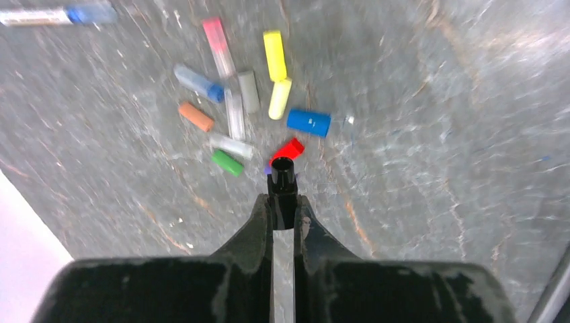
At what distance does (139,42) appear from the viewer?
0.786ft

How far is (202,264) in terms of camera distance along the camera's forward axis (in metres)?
0.034

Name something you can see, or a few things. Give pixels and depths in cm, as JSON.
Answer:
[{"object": "dozen pen caps", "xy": [309, 122], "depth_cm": 21.6}]

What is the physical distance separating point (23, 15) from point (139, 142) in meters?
0.142

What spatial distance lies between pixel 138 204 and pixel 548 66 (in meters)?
0.419

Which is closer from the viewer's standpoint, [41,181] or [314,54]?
[314,54]

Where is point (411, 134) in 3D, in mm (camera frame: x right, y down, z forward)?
(88, -20, 209)

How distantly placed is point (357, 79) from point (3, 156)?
519 mm

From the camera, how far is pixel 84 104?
0.995 feet

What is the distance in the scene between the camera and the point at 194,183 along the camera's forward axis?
0.317 m

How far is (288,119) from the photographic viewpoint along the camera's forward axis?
22.2cm

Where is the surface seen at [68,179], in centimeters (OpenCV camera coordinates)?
(-30.5, 2.3, 39.8)

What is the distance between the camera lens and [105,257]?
0.504 m

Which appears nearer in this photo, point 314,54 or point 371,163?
point 314,54

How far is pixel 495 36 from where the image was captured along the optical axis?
0.162m

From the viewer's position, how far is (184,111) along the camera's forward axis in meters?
0.252

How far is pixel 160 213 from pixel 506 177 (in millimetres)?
364

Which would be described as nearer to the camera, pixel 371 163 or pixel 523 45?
pixel 523 45
